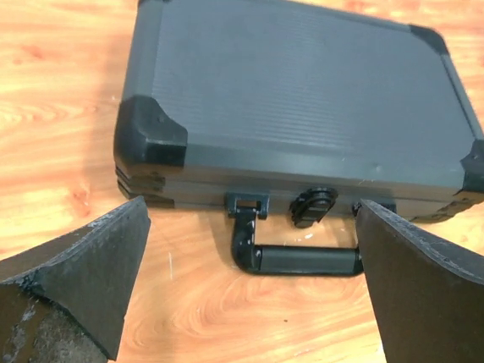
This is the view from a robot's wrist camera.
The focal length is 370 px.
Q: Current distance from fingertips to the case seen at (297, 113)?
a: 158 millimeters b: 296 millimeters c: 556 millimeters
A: a
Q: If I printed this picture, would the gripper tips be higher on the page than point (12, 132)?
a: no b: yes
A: a
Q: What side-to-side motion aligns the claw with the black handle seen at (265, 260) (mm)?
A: right: 9 millimeters
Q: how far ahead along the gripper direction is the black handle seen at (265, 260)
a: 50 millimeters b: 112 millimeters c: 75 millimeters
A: a
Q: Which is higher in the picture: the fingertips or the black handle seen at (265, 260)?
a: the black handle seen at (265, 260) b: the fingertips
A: b
